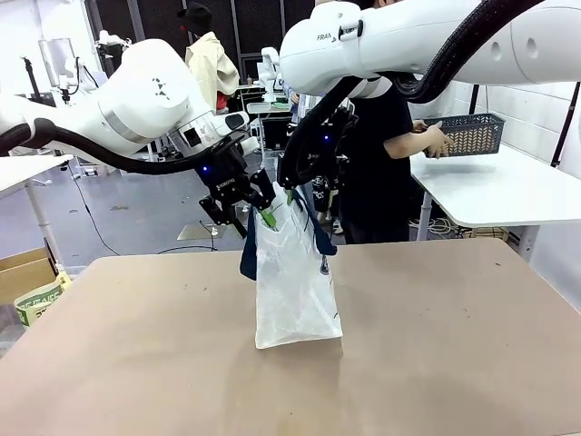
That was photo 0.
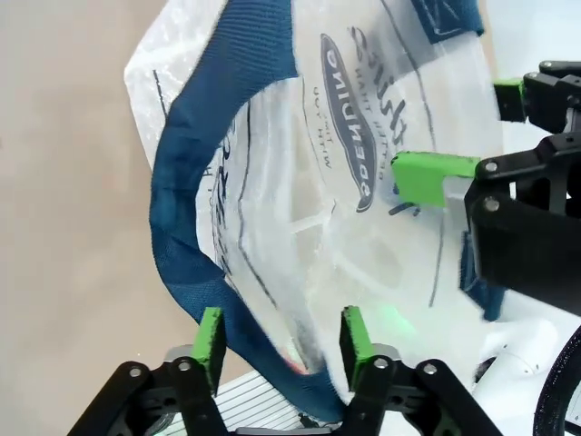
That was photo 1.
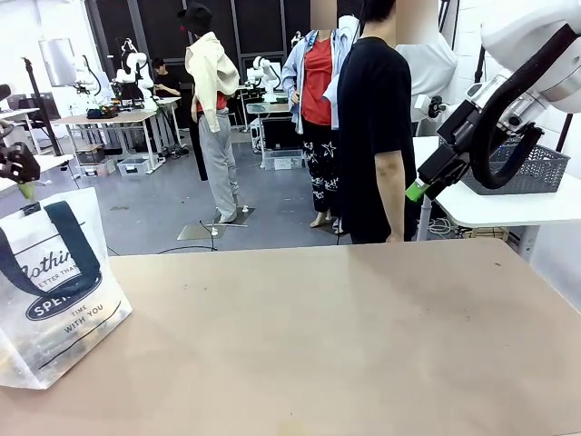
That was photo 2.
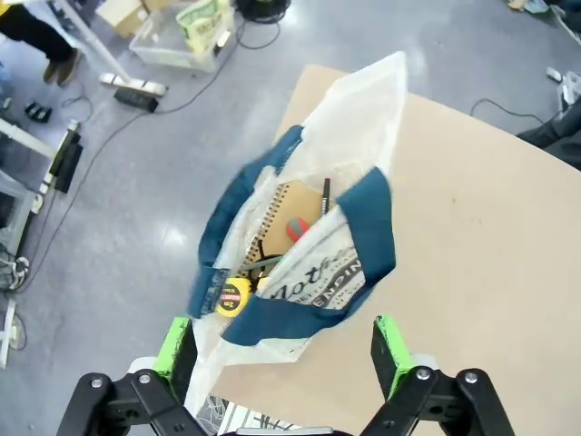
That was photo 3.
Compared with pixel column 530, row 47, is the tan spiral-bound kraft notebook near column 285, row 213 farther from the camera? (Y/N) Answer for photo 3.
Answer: N.
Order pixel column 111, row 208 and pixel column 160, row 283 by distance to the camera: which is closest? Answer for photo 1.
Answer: Pixel column 111, row 208.
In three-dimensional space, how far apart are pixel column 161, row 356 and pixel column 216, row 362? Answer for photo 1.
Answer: 36.1cm.
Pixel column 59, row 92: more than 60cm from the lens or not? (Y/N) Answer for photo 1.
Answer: N.
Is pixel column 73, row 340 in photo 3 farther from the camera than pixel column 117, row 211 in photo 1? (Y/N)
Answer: Y.
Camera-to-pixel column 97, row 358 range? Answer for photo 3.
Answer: 134.6cm.
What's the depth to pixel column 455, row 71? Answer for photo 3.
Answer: 145.4cm.
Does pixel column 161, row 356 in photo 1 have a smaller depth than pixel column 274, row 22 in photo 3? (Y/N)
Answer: Y.
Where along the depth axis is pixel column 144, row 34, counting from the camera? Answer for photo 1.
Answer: 28.6cm.
